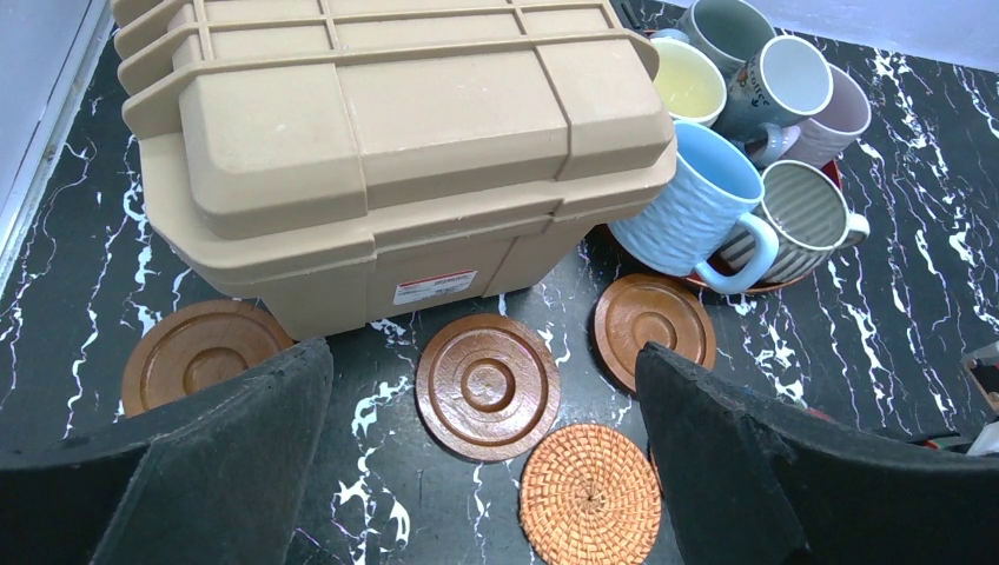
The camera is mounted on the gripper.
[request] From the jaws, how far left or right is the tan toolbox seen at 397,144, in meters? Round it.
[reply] 0.03 meters to the left
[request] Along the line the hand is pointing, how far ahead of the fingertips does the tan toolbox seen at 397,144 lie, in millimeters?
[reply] about 86 millimeters
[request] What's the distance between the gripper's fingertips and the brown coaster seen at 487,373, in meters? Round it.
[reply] about 0.24 meters
